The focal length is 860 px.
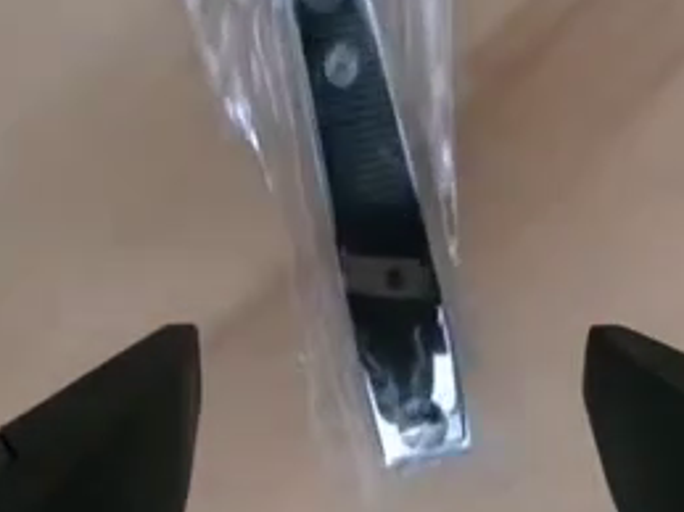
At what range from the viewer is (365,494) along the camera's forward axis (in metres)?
0.15

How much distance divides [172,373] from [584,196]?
7.6 cm

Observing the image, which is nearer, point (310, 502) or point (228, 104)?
point (228, 104)

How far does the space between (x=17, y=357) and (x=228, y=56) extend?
0.06 m

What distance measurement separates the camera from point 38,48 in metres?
0.12

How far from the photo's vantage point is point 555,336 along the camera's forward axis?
0.14 m

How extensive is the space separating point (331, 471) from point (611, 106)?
0.252 feet

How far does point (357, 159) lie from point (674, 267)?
0.06 metres

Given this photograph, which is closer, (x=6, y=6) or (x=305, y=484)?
(x=6, y=6)

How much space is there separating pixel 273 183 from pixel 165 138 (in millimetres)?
18

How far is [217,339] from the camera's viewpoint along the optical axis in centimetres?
14.0

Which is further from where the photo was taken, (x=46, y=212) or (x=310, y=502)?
(x=310, y=502)

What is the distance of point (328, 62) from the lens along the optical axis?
0.398 ft

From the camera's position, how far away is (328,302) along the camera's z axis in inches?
5.49

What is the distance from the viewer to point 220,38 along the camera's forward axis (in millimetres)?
124

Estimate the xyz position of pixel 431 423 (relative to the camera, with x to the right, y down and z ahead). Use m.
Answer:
(0.015, 0.028, 0.146)

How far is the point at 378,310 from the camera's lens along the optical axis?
0.14 meters

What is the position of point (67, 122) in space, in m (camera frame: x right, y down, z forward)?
(-0.041, -0.020, 0.126)

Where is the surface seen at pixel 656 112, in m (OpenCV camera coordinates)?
(0.049, -0.022, 0.132)

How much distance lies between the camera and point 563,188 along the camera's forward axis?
5.34 inches

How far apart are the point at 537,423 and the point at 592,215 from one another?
38 millimetres
